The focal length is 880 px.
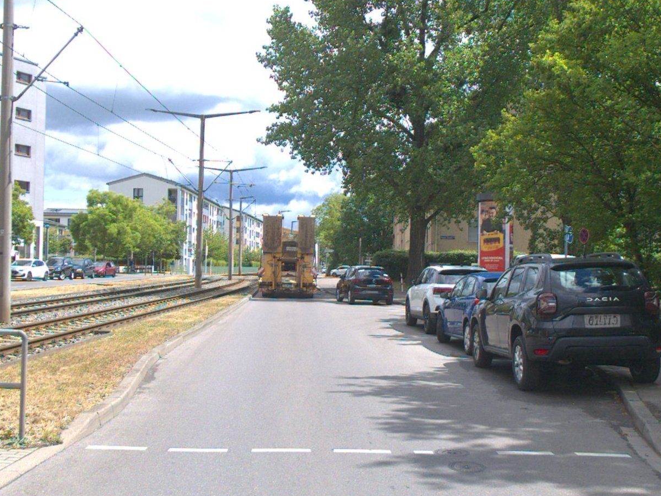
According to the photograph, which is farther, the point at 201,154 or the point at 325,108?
the point at 201,154

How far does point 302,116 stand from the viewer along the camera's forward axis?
42600mm

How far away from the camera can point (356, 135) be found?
42.2 m

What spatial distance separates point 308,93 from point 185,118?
1208cm

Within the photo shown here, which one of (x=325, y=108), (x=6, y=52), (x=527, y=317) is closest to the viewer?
(x=527, y=317)

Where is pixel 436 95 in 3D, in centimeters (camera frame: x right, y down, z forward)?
(484, -663, 4052)

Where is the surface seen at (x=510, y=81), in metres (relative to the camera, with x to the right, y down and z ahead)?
(8.96, -7.87, 44.37)

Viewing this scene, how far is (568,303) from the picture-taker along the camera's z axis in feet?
36.0

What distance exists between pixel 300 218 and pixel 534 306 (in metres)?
27.2

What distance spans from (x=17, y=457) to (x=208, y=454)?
4.98 feet

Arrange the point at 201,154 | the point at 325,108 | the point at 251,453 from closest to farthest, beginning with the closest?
the point at 251,453 < the point at 325,108 < the point at 201,154

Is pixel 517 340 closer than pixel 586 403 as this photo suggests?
No

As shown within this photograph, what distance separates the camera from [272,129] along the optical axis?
44.1 meters

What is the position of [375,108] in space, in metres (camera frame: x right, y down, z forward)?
(2.24, -6.54, 43.65)

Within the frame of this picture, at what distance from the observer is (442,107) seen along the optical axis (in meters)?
40.9

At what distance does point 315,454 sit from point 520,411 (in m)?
3.18

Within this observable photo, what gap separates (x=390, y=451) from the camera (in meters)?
7.51

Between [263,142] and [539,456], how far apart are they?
3813 centimetres

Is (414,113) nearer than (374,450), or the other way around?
(374,450)

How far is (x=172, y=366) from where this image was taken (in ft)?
44.0

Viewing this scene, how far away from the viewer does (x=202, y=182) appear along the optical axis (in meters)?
51.5

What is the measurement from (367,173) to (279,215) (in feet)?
25.1

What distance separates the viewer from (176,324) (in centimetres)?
2131
